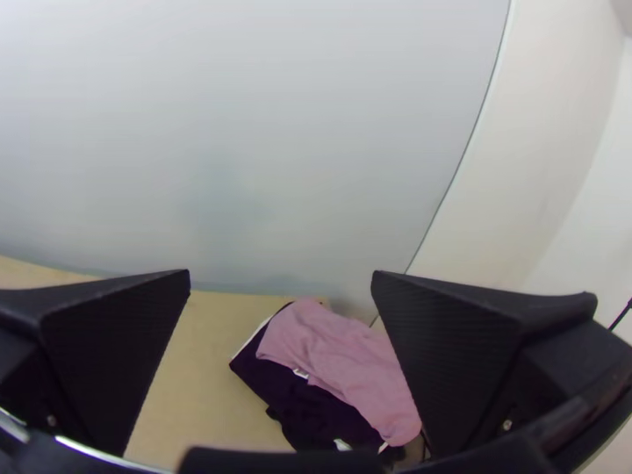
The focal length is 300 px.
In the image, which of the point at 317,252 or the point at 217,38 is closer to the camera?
the point at 217,38

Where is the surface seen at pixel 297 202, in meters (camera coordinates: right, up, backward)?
(-0.039, 0.072, -0.621)

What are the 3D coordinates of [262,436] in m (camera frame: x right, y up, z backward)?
(-0.076, -0.328, -0.406)

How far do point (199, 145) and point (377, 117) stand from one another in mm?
346

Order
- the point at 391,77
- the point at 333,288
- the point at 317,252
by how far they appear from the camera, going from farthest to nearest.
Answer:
the point at 333,288
the point at 317,252
the point at 391,77

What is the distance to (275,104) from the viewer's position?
0.483 metres

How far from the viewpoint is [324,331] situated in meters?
0.480

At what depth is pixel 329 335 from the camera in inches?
18.71

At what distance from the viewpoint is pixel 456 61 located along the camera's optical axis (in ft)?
1.705

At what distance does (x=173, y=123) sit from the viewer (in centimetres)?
44.6

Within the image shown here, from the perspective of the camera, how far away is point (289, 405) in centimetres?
42.3

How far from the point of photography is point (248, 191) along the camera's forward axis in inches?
22.57

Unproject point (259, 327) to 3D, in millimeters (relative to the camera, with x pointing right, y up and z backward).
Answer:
(-102, -173, -543)

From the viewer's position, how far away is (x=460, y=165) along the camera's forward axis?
69.2 cm

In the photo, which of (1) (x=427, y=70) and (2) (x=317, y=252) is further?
(2) (x=317, y=252)

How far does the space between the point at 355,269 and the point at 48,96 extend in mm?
811

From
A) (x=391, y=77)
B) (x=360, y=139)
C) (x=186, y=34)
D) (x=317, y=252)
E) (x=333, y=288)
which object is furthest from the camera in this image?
(x=333, y=288)

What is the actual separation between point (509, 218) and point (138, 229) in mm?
1105

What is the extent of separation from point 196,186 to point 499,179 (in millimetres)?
810

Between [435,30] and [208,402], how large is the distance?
80.3 cm

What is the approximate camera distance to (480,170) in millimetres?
707

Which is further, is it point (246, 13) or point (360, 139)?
point (360, 139)

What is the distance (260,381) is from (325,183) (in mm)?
398
